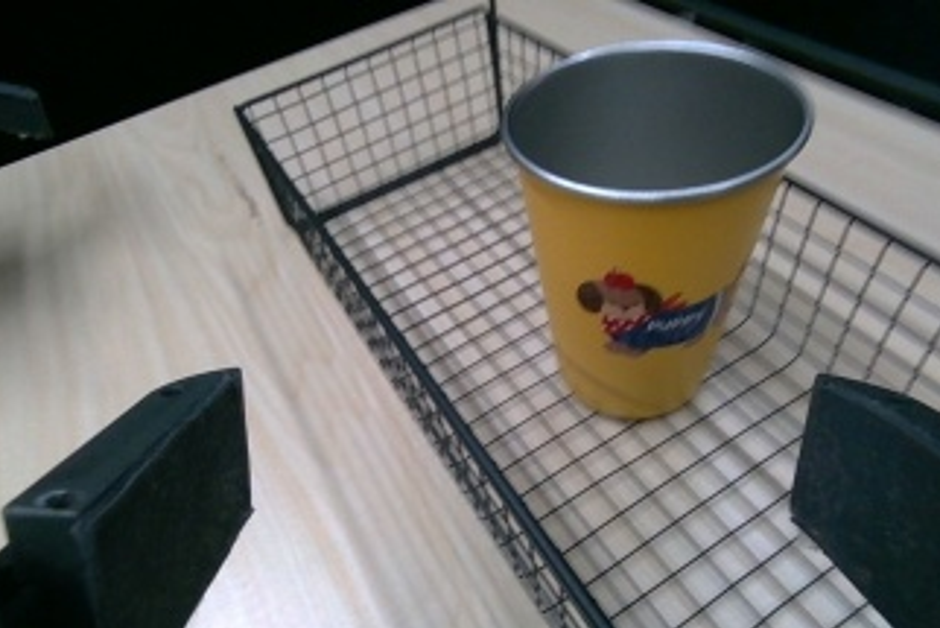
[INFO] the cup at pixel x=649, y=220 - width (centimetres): 7.2
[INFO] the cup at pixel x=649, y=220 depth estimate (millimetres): 161
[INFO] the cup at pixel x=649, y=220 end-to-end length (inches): 4.3
